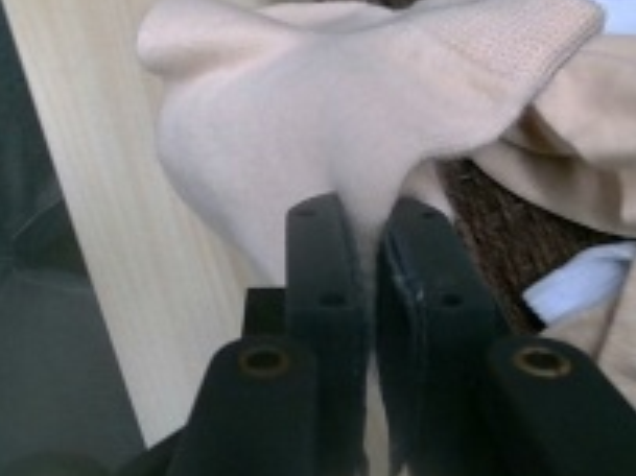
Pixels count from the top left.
<question>Taking depth into account, what's the distance between the surface at (x=603, y=342) and the surface at (x=139, y=411) (centimeters)? Roughly is fine. Number only.</question>
<answer>21</answer>
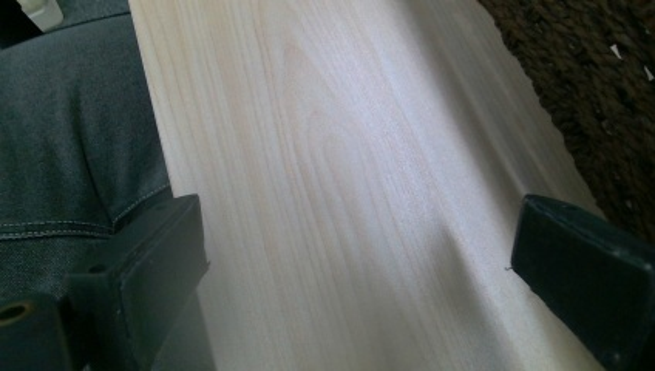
<question>Taking depth into account, what's the distance between the surface at (x=570, y=195) and the surface at (x=247, y=187) (centimeters)? Roughly is fine. Number only.</question>
<answer>13</answer>
